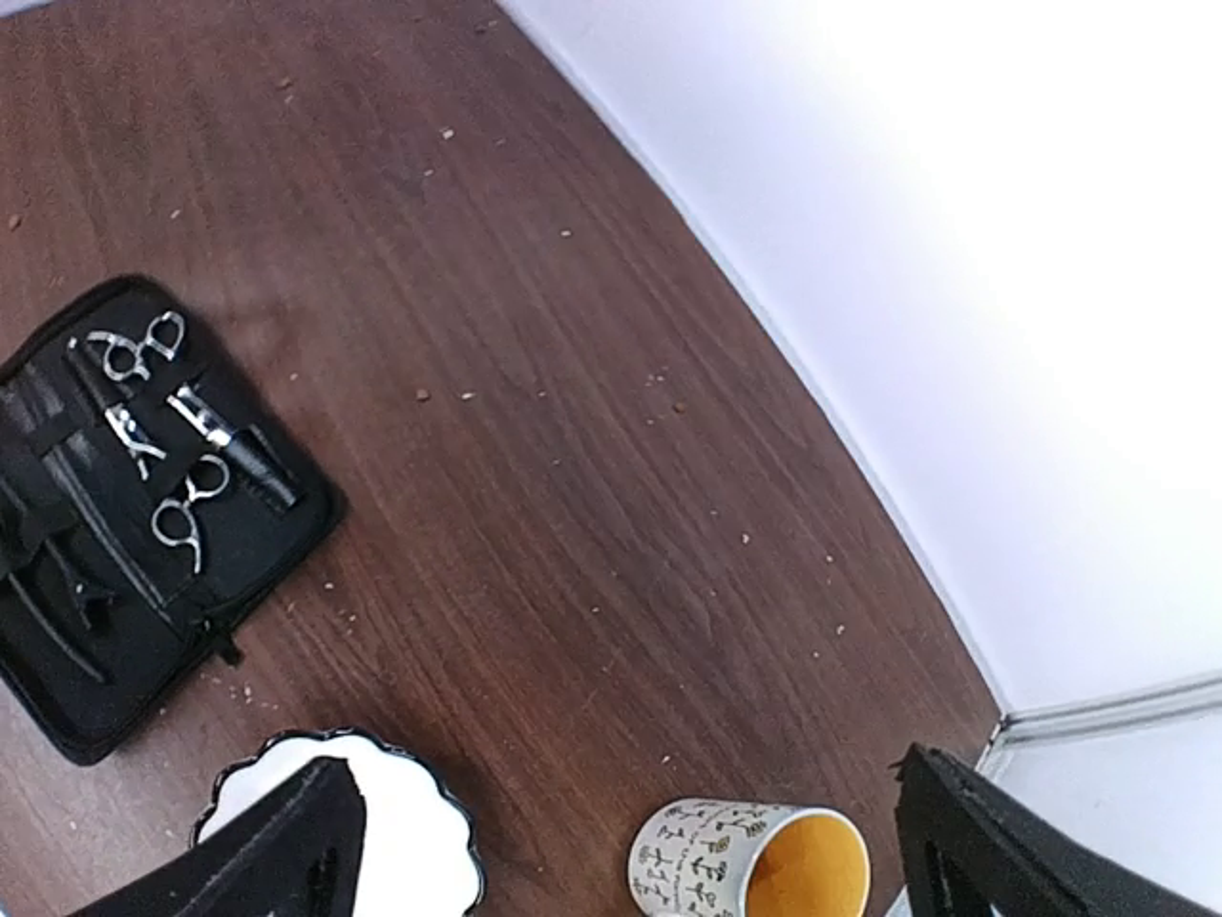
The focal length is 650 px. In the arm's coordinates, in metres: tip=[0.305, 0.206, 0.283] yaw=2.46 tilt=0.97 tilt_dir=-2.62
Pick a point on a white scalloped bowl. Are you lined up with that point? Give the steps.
White scalloped bowl: pixel (422, 870)
Where the gripper would land if lowered straight down: (411, 764)
Error right in the picture: about 0.008 m
Error up in the picture: about -0.056 m
Picture right, in the arm's axes = (cos(yaw), sin(yaw)) = (cos(2.46), sin(2.46)) = (-0.777, 0.630)
Picture up, in the arm's axes = (-sin(yaw), cos(yaw)) = (-0.630, -0.777)
Move = error right * picture right + error up * picture up = 0.008 * (-0.777, 0.630) + (-0.056) * (-0.630, -0.777) = (0.029, 0.049) m
Goal = tip + move = (0.305, 0.206) + (0.029, 0.049) = (0.334, 0.255) m
Distance to move = sqrt(0.029^2 + 0.049^2) = 0.057 m
Lined up (within 0.02 m)? 0.057 >= 0.02, so no
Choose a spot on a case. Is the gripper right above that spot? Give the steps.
Case: pixel (111, 616)
Where the gripper would land if lowered straight down: (411, 764)
Error right in the picture: about -0.164 m
Error up in the picture: about 0.050 m
Picture right, in the arm's axes = (cos(yaw), sin(yaw)) = (cos(2.46), sin(2.46)) = (-0.777, 0.630)
Picture up, in the arm's axes = (-sin(yaw), cos(yaw)) = (-0.630, -0.777)
Move = error right * picture right + error up * picture up = -0.164 * (-0.777, 0.630) + 0.050 * (-0.630, -0.777) = (0.096, -0.142) m
Goal = tip + move = (0.305, 0.206) + (0.096, -0.142) = (0.401, 0.064) m
Distance to move = sqrt(0.096^2 + (-0.142)^2) = 0.171 m
Lined up (within 0.02 m)? 0.171 >= 0.02, so no
